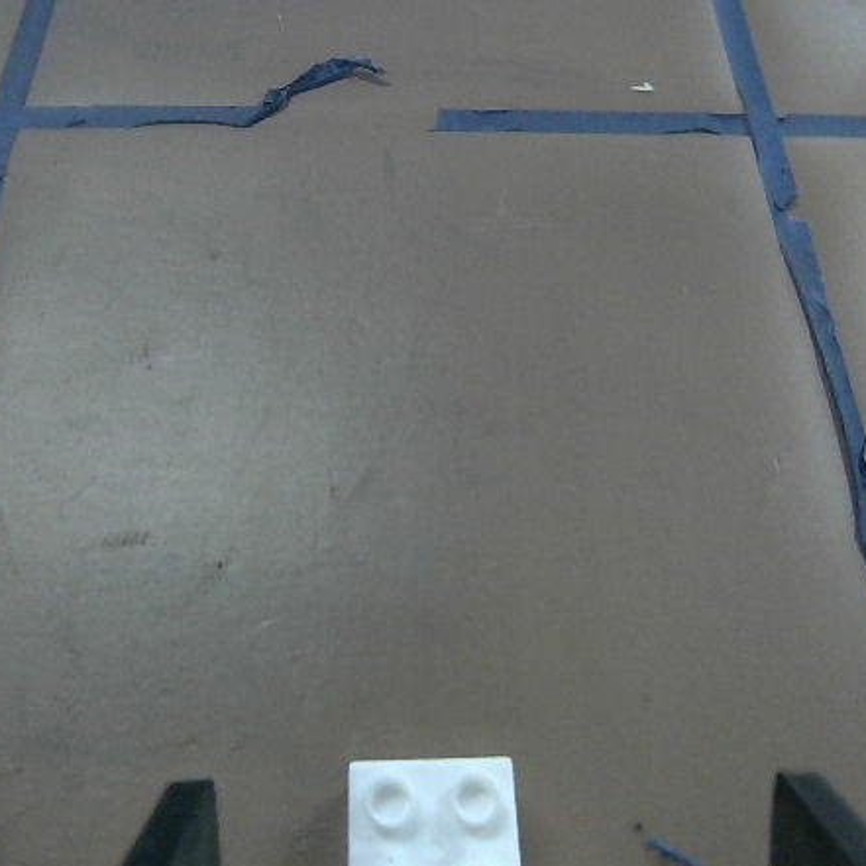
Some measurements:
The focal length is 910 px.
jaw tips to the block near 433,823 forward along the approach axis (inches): 0.3
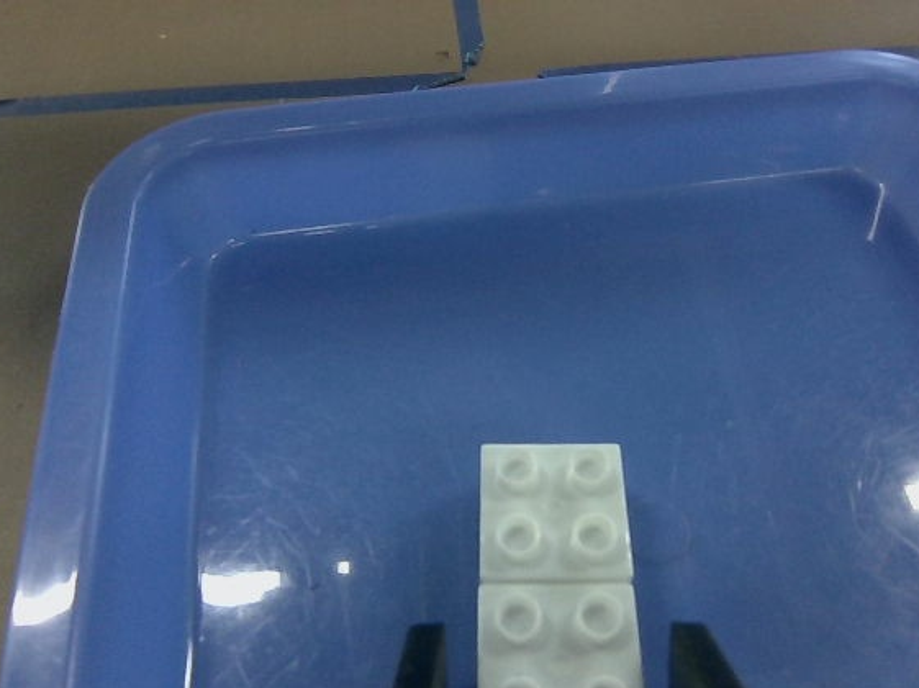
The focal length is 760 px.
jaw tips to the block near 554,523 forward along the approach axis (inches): 0.4
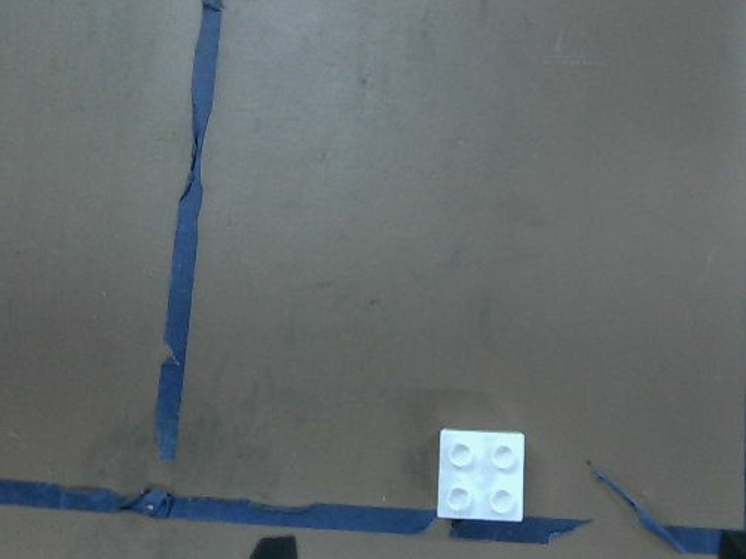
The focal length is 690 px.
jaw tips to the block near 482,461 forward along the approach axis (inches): 3.8
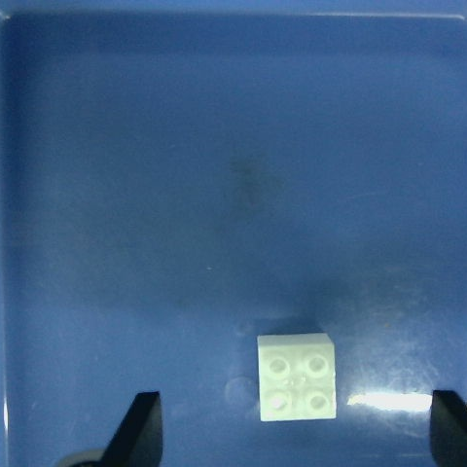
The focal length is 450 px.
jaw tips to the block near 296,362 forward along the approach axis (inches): 1.5
